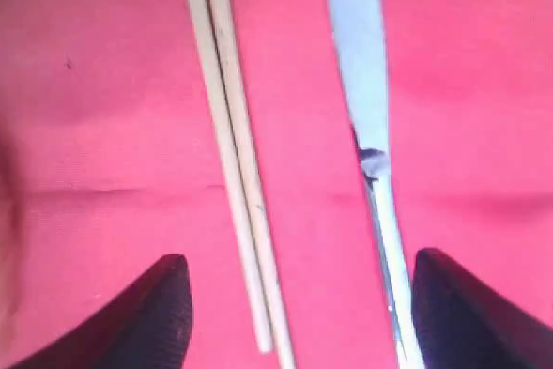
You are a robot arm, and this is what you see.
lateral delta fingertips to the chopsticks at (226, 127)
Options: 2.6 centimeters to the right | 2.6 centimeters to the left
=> 2.6 centimeters to the left
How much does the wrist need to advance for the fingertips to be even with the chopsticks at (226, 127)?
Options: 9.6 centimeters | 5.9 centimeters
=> 5.9 centimeters
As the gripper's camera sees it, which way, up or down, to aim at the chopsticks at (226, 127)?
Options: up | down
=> up
